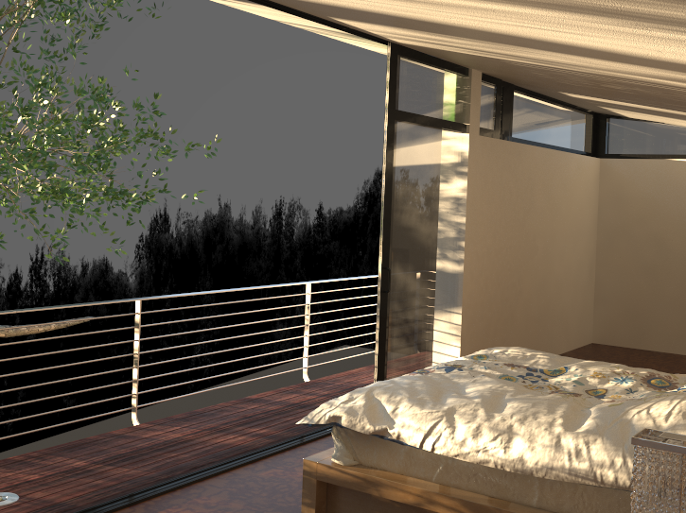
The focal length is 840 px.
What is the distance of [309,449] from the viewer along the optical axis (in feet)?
16.0

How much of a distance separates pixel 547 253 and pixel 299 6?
4.09m

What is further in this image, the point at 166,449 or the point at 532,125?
the point at 532,125

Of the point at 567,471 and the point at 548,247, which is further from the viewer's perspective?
the point at 548,247

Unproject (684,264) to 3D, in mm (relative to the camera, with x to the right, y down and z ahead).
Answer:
(3443, 83, 8197)

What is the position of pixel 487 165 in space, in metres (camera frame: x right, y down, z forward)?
(1.15, -0.72, 6.57)

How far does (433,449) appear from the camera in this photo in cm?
349

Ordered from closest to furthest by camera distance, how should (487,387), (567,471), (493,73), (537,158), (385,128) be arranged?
(567,471) → (487,387) → (385,128) → (493,73) → (537,158)

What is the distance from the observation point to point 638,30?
3.19 metres

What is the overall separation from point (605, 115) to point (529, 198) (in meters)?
2.09

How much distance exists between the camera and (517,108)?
7152 millimetres

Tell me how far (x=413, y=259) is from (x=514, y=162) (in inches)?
67.0

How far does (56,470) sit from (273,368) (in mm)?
35988

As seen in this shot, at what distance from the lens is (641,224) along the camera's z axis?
844cm

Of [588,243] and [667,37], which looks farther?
[588,243]

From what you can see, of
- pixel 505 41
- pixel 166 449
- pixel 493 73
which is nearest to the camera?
pixel 505 41

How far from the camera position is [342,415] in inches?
146

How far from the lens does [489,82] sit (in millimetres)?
6557

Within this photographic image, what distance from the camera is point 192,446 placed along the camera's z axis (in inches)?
192

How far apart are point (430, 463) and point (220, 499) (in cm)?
111

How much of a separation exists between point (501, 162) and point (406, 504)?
3776 millimetres

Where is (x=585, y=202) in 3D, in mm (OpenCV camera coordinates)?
(2483, -549, 8389)

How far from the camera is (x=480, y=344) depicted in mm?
6675
